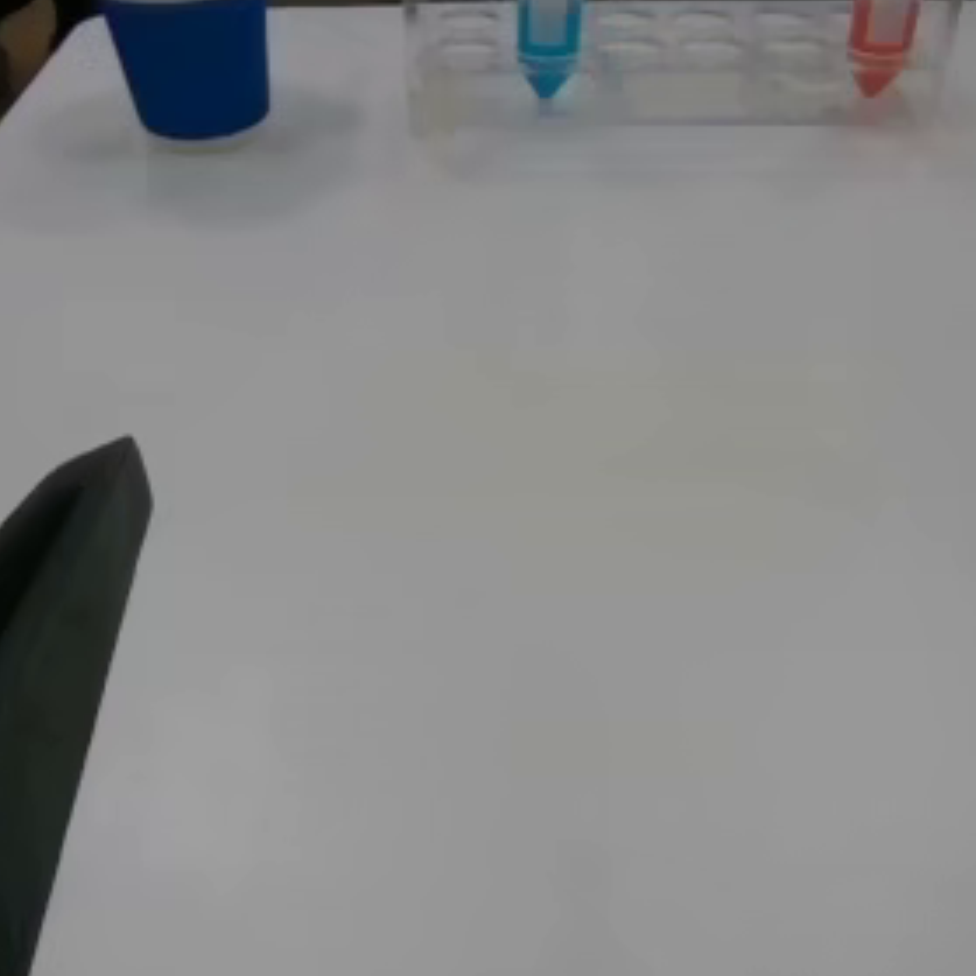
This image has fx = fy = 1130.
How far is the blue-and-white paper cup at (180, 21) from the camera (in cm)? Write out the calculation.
True size ≈ 6.2 cm
Opposite edges: (109, 24), (262, 19)
Apparent size = √((262 - 109)² + (24 - 19)²) = 153 px
Depth = focal length × true size / apparent size = 1130 × 6.2 / 153 = 45.8 cm
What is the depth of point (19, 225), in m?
0.45
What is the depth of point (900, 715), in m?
0.27
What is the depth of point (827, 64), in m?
0.52
